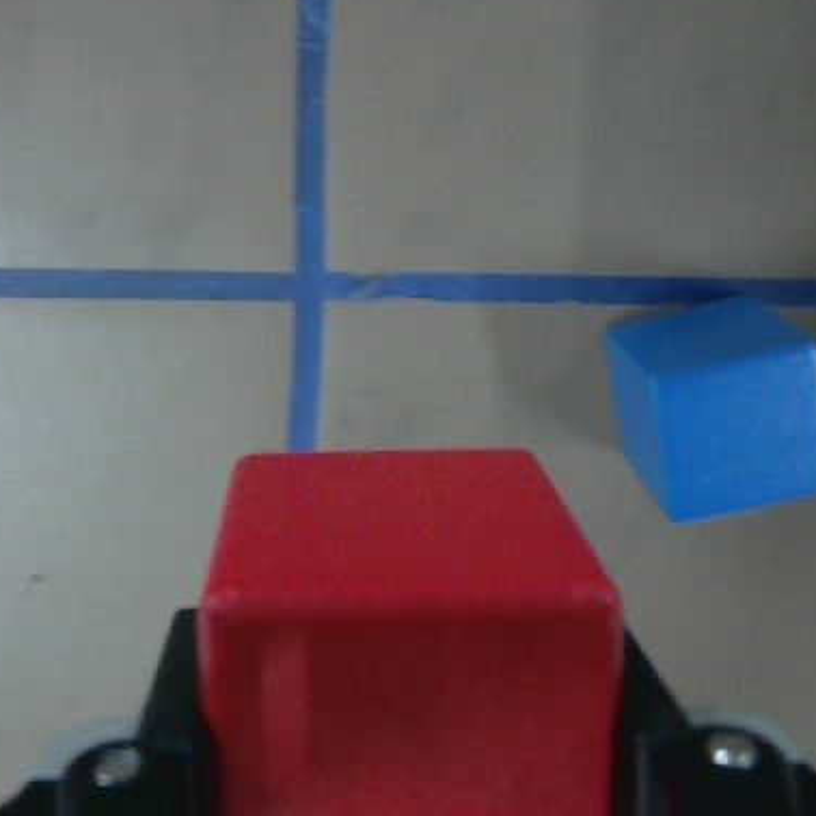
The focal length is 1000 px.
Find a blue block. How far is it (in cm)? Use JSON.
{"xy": [717, 385], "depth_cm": 28.4}
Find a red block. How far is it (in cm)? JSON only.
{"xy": [411, 633], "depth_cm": 11.7}
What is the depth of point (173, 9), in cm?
30.3
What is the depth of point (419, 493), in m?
0.15
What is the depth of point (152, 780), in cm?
10.4
